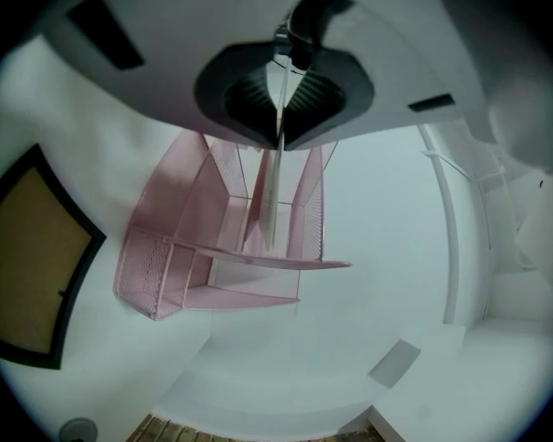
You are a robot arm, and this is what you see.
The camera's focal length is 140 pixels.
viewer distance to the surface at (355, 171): 58.1 cm.
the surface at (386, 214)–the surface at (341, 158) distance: 33.1 cm.
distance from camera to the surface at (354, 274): 48.0 cm.
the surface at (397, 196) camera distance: 57.8 cm.
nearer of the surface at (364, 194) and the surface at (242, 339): The surface at (242, 339).
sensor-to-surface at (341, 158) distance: 59.0 cm.
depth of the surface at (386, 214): 54.9 cm.
